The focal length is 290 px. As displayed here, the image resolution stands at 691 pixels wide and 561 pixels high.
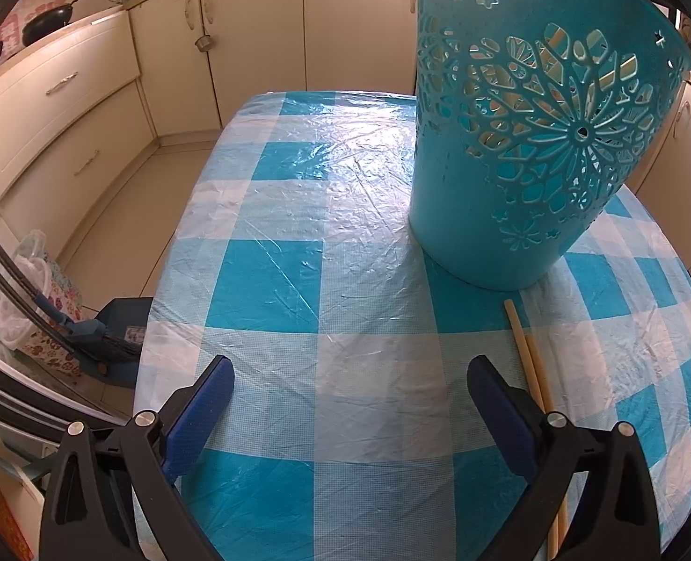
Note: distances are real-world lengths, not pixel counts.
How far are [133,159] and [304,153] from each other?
1.199 m

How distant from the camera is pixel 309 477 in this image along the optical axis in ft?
0.301

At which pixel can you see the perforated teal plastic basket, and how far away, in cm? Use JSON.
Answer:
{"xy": [530, 137], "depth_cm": 7.2}

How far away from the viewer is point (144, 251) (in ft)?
2.332

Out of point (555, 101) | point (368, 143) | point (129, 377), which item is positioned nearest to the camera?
point (555, 101)

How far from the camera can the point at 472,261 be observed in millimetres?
134

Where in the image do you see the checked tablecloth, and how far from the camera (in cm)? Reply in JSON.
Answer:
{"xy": [305, 254], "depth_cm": 15.4}

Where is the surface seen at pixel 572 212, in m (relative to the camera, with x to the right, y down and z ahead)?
(0.091, -0.027, 0.087)

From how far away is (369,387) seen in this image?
0.115 meters

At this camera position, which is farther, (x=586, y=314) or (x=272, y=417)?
(x=586, y=314)

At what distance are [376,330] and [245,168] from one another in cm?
15.6

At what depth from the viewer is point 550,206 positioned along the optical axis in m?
0.089

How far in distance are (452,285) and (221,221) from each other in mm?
142

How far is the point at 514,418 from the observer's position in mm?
70

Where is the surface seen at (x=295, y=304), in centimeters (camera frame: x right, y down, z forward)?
(-2.4, 1.1, 13.7)

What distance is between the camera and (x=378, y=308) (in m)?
0.137

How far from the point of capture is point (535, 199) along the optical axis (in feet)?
0.294

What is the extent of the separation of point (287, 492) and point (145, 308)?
692 mm

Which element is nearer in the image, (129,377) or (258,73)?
(129,377)
